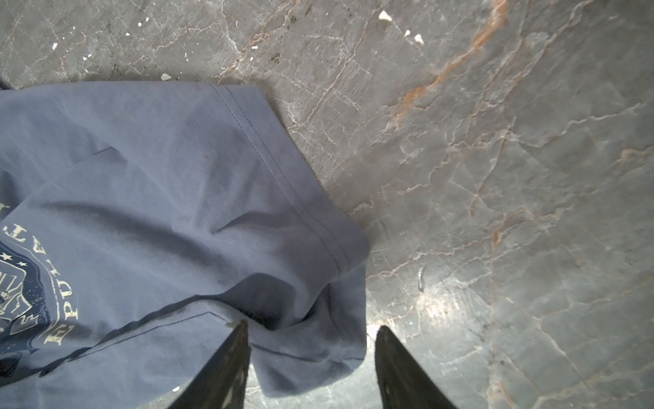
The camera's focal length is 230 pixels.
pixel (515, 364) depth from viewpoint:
127 mm.
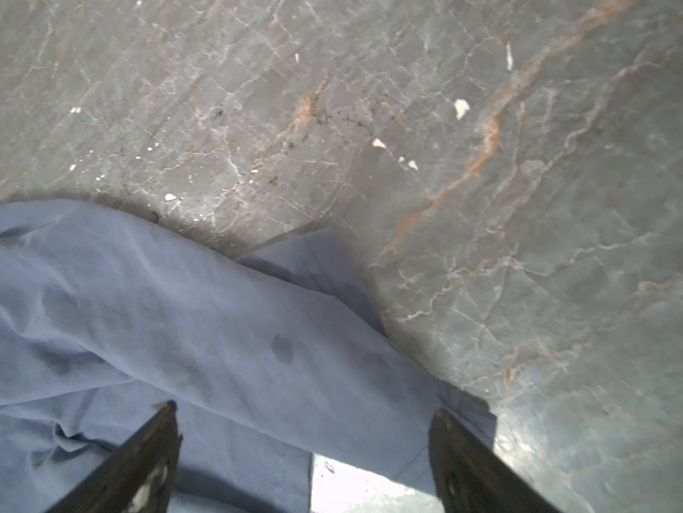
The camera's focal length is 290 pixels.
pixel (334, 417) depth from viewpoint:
159 mm.
